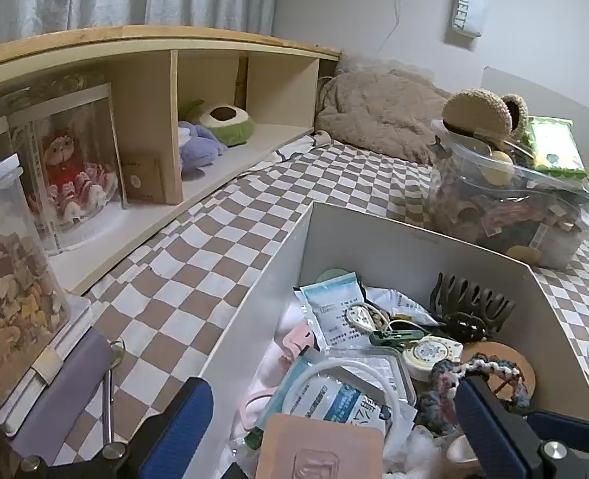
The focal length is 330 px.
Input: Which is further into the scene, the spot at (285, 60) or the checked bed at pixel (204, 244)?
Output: spot at (285, 60)
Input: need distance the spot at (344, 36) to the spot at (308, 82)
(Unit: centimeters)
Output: 40.6
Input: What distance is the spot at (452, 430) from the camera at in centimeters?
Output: 18.3
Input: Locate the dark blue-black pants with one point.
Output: No dark blue-black pants in view
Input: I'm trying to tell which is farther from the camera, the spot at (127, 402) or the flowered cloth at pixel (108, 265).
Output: Flowered cloth not found
